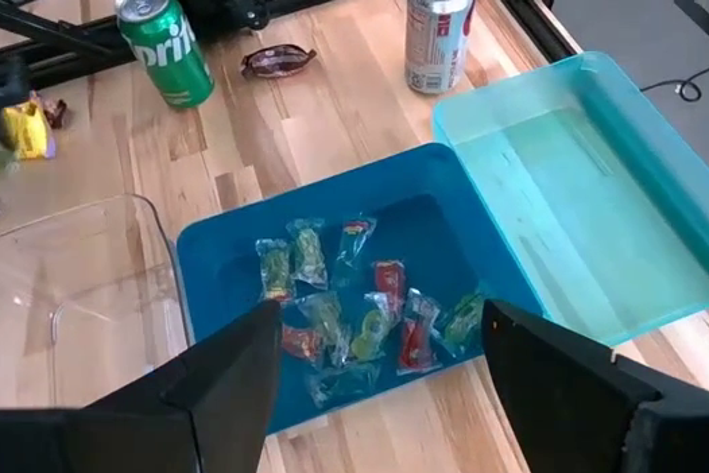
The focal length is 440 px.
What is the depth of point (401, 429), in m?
0.356
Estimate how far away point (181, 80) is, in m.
0.481
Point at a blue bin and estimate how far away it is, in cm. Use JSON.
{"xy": [411, 189], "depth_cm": 43.5}
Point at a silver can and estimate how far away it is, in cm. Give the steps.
Position in the image: (448, 28)
Edge pixels: (405, 45), (465, 47)
Size in the image = sqrt((465 - 405)^2 + (47 - 45)^2) = 60 px
True size: about 6.0 cm
Depth = focal length * true size / size in the image = 440 * 6.0 / 60 = 44.0 cm
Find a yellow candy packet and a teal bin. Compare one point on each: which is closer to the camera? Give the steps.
Yellow candy packet: pixel (28, 128), depth: about 49.9 cm
Teal bin: pixel (639, 243), depth: about 40.6 cm
Depths: 40.6 < 49.9
Closer to the camera: teal bin
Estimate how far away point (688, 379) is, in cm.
35.4
